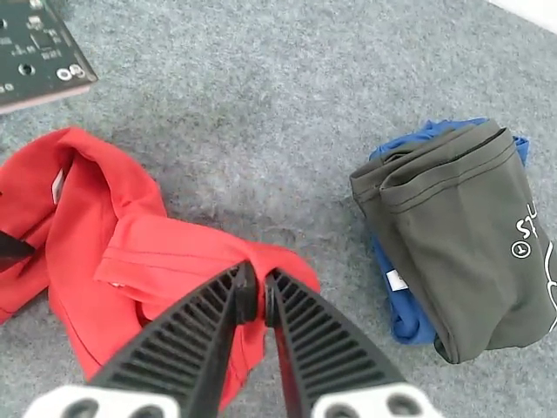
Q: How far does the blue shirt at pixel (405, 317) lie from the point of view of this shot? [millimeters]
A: About 279 millimeters.
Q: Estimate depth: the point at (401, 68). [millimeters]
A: About 364 millimeters.
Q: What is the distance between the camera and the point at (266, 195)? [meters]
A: About 0.308 meters.
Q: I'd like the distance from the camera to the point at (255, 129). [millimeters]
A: About 318 millimeters.
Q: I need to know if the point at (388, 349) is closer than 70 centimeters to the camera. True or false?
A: True.
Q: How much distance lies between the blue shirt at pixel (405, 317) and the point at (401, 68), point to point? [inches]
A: About 8.9 inches.
